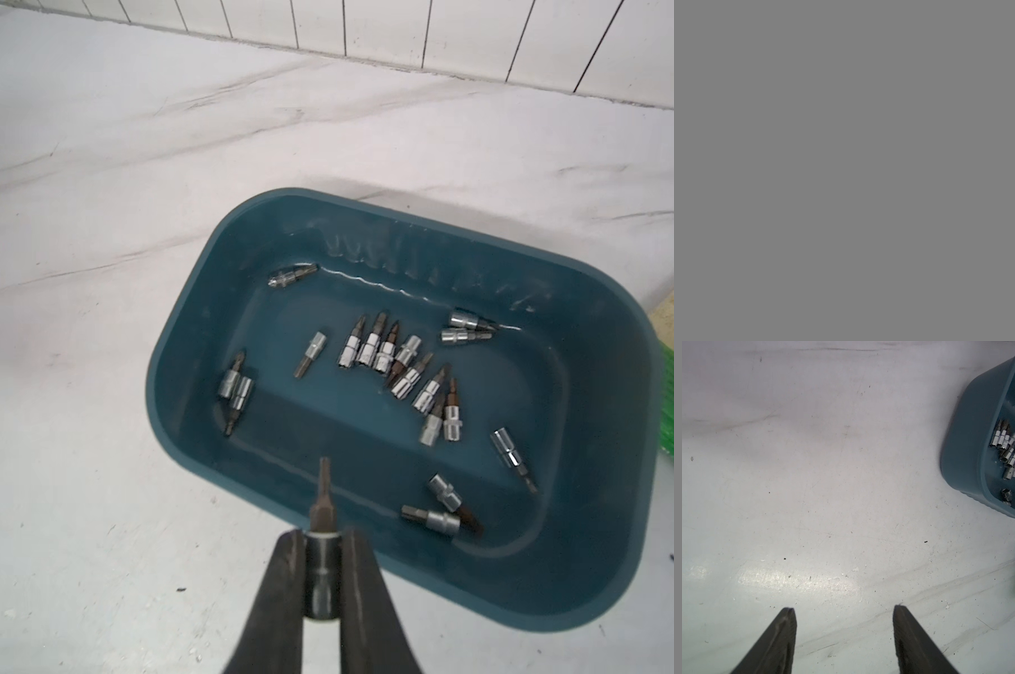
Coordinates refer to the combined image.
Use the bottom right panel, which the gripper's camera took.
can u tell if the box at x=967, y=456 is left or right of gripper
right
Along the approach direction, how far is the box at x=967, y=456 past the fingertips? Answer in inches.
approx. 5.9 in
